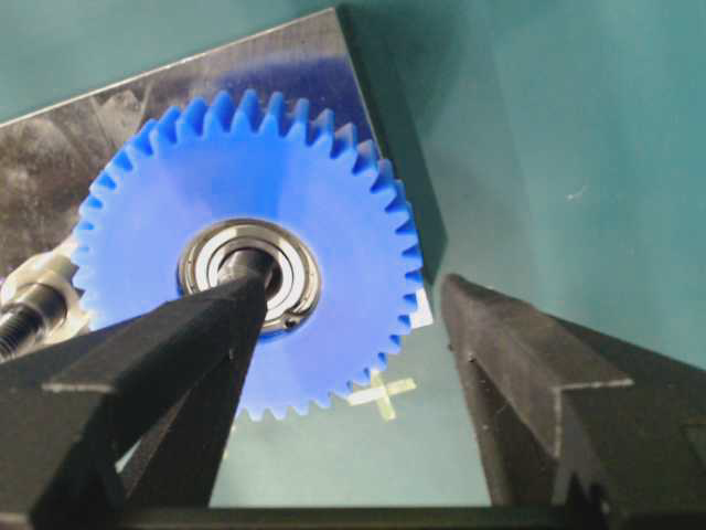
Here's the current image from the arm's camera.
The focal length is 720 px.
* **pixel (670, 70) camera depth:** 0.215 m
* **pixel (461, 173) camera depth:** 0.234 m
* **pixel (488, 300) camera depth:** 0.130 m
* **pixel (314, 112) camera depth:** 0.206 m
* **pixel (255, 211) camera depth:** 0.165 m
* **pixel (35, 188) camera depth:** 0.221 m
